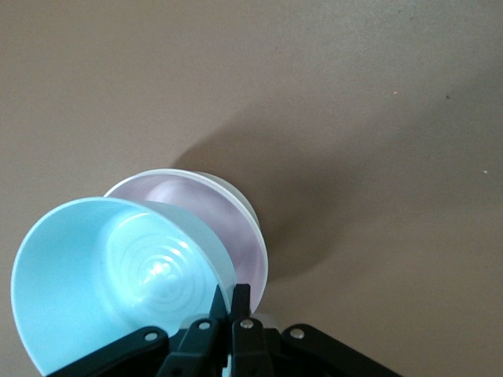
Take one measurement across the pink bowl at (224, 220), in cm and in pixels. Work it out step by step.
True size ~ 10.7 cm
Edges: (144, 172), (267, 268)
Apparent size = sqrt((267 - 144)**2 + (268 - 172)**2) = 156 px
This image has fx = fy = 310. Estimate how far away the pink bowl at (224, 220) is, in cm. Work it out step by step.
Depth = focal length * true size / apparent size = 310 * 10.7 / 156 = 21.3 cm
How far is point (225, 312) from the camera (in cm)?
13.2
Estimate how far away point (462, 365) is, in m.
0.218
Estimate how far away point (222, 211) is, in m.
0.208
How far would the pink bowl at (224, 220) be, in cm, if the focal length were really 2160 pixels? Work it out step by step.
Depth = focal length * true size / apparent size = 2160 * 10.7 / 156 = 148.2 cm
